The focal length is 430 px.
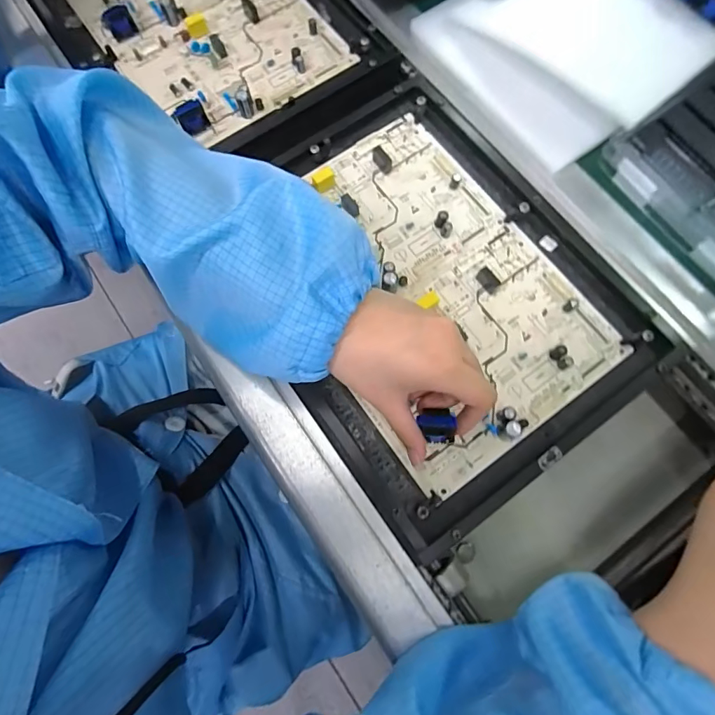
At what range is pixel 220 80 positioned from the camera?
41.6 cm

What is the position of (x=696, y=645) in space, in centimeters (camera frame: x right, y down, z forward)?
(16.9, 14.4, 21.6)

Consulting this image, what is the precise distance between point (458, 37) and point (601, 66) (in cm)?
12.9

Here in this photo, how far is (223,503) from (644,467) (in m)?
0.413

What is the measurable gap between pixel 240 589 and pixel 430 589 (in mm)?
196

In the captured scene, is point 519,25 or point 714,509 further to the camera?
point 519,25

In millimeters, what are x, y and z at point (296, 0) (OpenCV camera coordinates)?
(-63, -373, 441)

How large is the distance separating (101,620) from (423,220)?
13.68 inches

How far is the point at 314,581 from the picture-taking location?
454mm

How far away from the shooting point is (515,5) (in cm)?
37.8

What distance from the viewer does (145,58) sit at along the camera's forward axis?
16.76 inches

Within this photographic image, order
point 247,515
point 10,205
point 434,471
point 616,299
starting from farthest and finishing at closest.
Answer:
point 247,515, point 616,299, point 434,471, point 10,205

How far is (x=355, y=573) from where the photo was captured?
293mm

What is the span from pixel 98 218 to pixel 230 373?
5.28 inches

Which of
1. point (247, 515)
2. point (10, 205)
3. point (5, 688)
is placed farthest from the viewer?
point (247, 515)

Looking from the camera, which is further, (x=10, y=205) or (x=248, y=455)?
(x=248, y=455)

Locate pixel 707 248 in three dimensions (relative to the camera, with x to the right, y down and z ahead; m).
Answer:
(0.270, -0.084, 0.329)

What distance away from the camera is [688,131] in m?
0.331

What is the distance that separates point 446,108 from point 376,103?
0.065 metres

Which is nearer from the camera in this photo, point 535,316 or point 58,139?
point 58,139

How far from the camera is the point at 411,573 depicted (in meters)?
0.300

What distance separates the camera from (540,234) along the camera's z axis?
0.367 meters

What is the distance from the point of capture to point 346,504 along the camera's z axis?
0.305 meters
